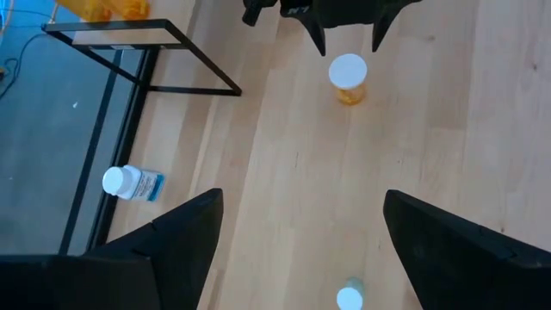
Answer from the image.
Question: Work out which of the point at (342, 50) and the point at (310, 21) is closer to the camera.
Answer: point at (310, 21)

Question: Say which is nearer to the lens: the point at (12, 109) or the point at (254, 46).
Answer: point at (254, 46)

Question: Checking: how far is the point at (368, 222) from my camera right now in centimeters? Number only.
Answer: 35.8

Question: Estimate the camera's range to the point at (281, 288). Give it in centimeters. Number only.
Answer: 37.6

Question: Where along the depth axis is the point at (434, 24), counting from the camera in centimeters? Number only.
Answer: 38.1

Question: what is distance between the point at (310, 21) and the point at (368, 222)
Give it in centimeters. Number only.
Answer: 24.8

